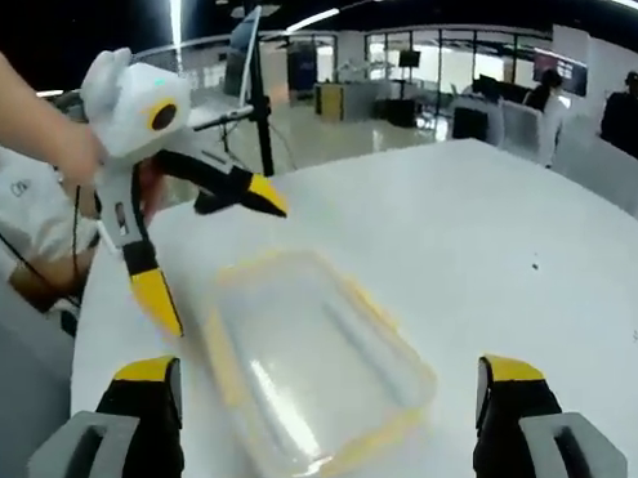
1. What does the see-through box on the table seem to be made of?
Clear plastic
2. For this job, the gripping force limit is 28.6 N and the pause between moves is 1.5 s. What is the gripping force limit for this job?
28.6 N
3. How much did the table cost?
The photo can't show what the table cost.
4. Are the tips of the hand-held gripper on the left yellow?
Yes, they're yellow
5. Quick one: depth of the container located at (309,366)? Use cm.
~22.1 cm
